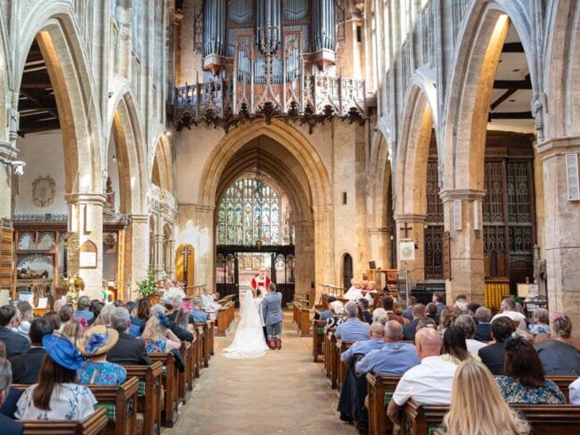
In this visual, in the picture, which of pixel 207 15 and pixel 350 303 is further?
pixel 207 15

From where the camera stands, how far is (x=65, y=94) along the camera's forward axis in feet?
36.4

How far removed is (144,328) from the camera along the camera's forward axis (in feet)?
23.9

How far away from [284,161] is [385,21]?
7804mm

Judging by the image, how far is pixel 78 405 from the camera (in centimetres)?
364

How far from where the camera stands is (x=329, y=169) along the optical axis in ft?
73.4

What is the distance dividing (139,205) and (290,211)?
14.8 metres

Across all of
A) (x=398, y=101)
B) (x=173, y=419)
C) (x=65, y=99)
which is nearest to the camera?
(x=173, y=419)

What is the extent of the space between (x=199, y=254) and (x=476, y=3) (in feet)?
46.4

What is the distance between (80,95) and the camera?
1130 cm

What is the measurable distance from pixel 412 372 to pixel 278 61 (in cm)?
1756

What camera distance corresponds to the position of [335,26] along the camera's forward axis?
21.4 metres

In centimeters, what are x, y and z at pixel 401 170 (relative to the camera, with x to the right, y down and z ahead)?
(285, -121, 1677)

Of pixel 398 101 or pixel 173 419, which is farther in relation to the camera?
pixel 398 101

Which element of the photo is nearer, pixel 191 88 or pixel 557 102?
pixel 557 102

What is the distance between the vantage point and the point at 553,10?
25.4 feet

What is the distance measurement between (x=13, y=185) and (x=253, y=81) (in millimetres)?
7984

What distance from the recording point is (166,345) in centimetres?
703

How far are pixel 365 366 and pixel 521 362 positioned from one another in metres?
2.14

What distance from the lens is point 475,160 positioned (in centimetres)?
1227

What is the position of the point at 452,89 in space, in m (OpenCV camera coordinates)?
(3.04, -2.39, 12.26)

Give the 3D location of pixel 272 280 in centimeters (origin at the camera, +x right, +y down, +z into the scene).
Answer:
(-81, 281, 2883)

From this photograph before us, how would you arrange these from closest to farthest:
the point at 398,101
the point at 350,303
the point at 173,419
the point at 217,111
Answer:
the point at 173,419, the point at 350,303, the point at 398,101, the point at 217,111
